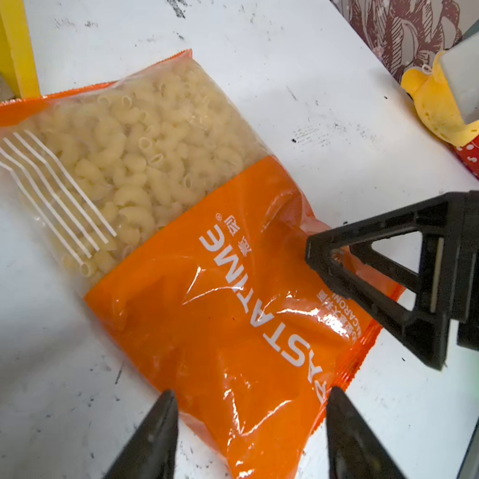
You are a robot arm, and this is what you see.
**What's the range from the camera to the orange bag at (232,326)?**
The distance from the camera to the orange bag is 18.1 centimeters.

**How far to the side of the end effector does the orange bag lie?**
The lateral offset of the orange bag from the gripper fingertips is 1.1 centimeters to the left.

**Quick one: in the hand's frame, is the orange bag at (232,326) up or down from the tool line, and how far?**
The up/down offset of the orange bag at (232,326) from the tool axis, in the gripper frame, is 4.4 centimeters down.

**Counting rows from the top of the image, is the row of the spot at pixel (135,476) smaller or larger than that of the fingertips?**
The row number is larger for the spot at pixel (135,476).

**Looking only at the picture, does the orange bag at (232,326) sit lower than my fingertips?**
No.

